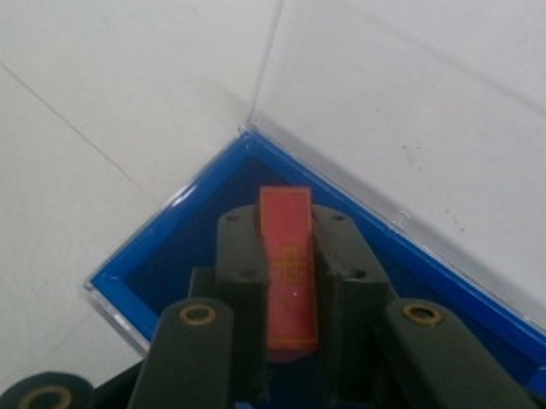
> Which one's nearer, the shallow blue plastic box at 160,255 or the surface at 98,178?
The shallow blue plastic box at 160,255.
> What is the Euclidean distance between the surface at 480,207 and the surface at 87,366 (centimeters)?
15.8 cm.
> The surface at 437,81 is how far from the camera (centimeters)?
20.8 cm.
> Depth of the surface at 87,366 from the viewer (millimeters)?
151 mm.
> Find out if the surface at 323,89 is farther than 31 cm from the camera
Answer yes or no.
No.
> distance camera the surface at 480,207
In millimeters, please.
180 mm.
